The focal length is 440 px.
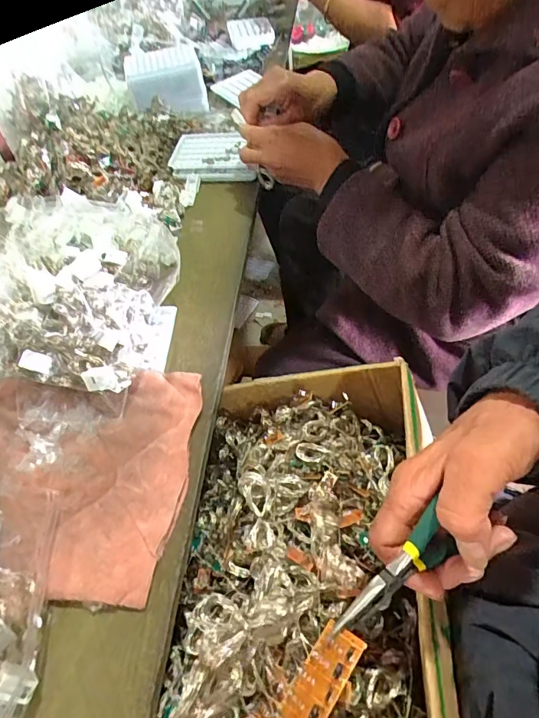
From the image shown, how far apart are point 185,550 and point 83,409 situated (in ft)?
0.565

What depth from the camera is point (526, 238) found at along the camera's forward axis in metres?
0.420

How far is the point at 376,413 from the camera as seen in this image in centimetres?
46.3

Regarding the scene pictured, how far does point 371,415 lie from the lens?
465 mm

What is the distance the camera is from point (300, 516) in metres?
0.344

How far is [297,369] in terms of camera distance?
0.693 meters

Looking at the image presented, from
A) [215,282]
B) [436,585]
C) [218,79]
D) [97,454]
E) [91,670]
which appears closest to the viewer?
[436,585]

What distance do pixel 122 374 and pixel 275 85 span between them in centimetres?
40.0

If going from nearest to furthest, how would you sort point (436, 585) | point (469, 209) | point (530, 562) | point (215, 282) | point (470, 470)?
point (470, 470) < point (436, 585) < point (530, 562) < point (469, 209) < point (215, 282)

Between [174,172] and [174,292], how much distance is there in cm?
24.9

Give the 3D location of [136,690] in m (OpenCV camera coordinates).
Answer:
(-0.091, 0.227, 0.299)

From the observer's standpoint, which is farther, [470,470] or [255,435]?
[255,435]

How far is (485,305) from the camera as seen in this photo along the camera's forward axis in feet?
1.505

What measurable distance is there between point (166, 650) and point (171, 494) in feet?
0.361

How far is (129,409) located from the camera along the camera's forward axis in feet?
1.394

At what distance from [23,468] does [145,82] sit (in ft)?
2.196

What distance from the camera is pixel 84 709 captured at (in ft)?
0.972

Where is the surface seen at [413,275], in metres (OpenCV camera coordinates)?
(0.158, -0.092, 0.478)

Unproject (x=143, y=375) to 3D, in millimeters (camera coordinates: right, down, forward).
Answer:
(-128, 17, 444)

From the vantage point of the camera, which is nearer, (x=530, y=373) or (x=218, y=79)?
(x=530, y=373)

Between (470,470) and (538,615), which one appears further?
(538,615)

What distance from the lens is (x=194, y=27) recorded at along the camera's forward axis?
87.0cm

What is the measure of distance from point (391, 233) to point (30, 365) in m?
0.401
